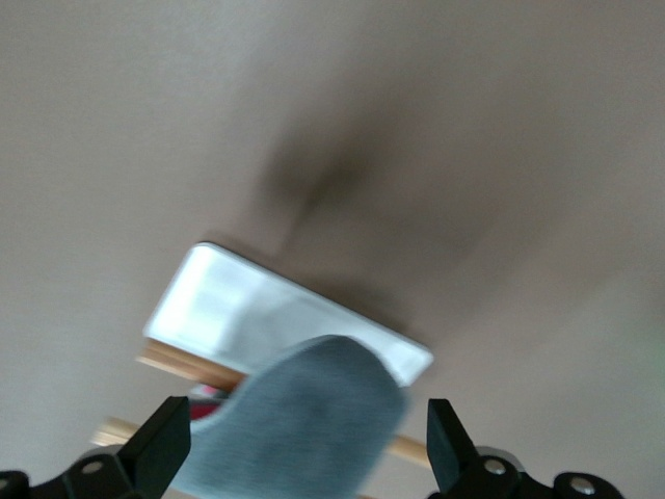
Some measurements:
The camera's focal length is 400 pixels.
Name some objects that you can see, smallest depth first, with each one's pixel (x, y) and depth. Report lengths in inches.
wooden stick: [114, 430], 9.0 in
wooden stick: [178, 362], 9.5 in
blue-gray cloth: [315, 421], 10.2 in
white rectangular tray: [220, 306], 13.6 in

